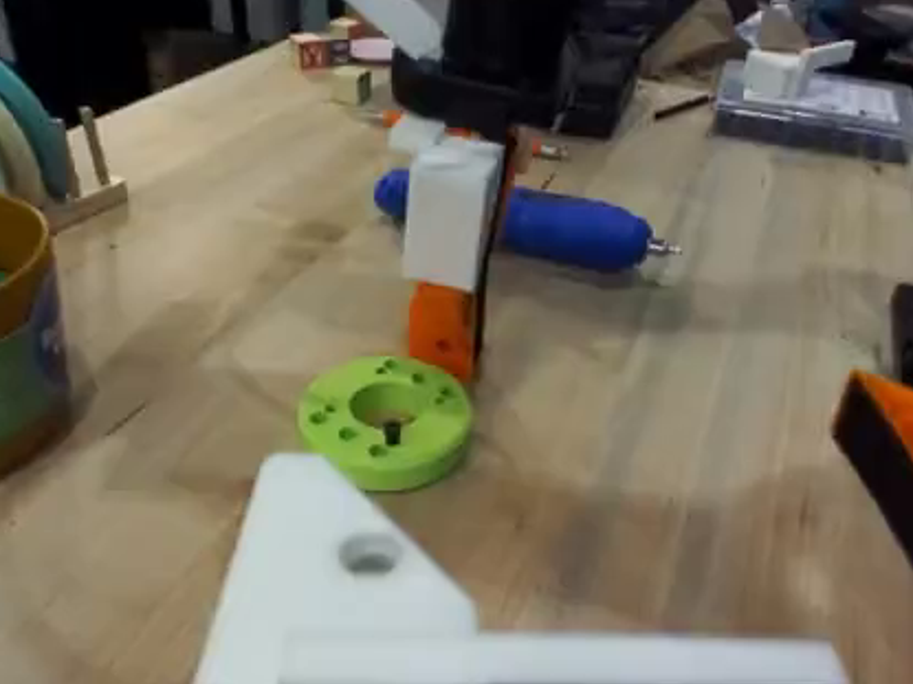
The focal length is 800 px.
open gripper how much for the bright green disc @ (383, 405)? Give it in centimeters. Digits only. 8.6
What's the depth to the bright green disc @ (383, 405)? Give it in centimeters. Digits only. 42.4
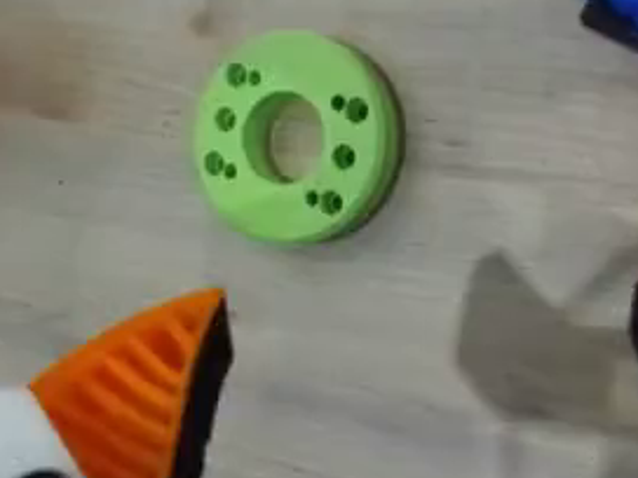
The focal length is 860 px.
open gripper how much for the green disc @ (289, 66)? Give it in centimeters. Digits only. 9.0
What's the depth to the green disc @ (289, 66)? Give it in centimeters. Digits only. 35.2
